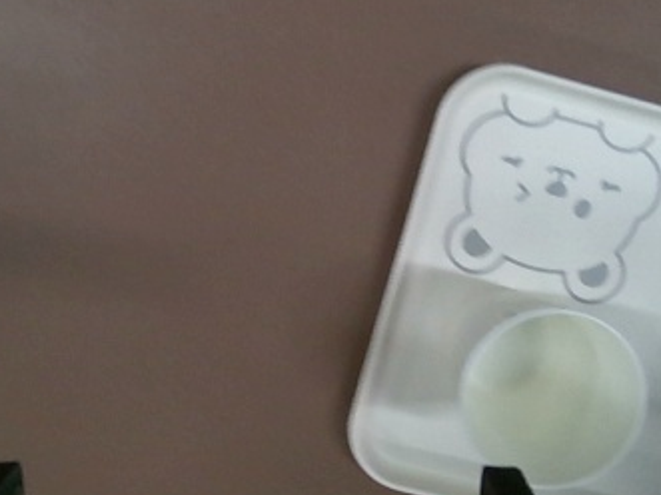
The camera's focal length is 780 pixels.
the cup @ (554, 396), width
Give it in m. 0.092 m
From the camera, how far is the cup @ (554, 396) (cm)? The camera is 39.8 cm from the cup @ (554, 396).
